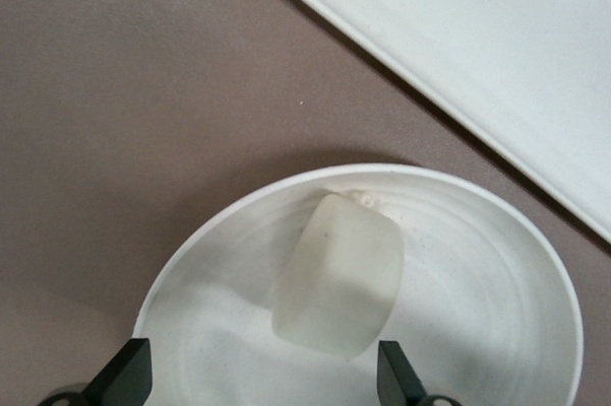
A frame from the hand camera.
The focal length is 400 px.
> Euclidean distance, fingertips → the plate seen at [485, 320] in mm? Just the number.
107
